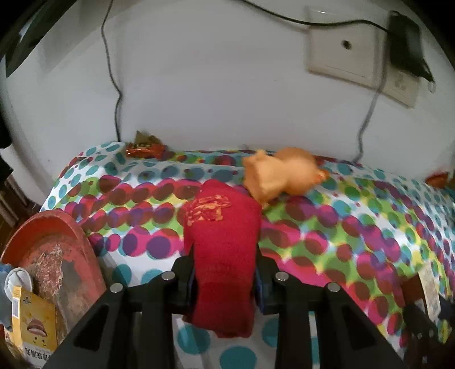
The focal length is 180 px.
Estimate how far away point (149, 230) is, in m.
0.158
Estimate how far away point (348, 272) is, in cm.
11.0
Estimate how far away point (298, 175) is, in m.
0.142
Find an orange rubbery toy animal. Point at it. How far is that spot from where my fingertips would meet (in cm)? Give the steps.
Where the fingertips would meet: at (224, 241), depth ≈ 13.1 cm
Orange rubbery toy animal: at (293, 172), depth ≈ 14.3 cm
Forward = object depth - fingertip depth = 14.3 - 13.1 = 1.2 cm
Right of the fingertips ≈ 6.0 cm
Down from the fingertips ≈ -5.5 cm
Straight-line distance = √(forward² + right² + down²) = √(1.2² + 6.0² + (-5.5)²) = 8.2 cm
